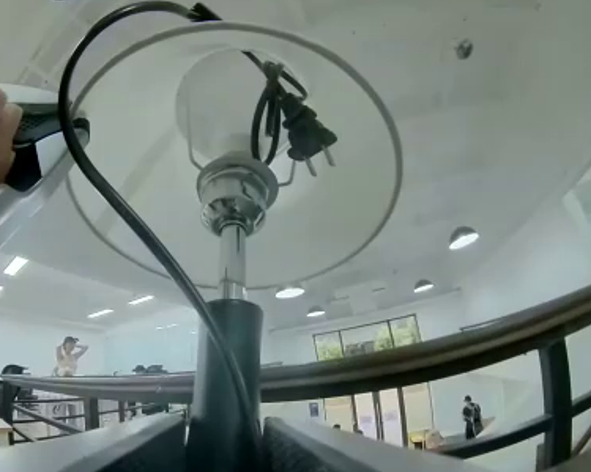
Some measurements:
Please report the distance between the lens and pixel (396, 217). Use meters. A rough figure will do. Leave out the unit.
4.51

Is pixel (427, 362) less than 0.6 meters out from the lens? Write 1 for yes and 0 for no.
1

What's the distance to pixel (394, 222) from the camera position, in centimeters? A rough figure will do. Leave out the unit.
461

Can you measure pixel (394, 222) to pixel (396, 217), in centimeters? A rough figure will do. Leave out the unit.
13

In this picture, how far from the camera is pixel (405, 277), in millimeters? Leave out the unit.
6179

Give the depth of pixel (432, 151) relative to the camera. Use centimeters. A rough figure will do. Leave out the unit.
346

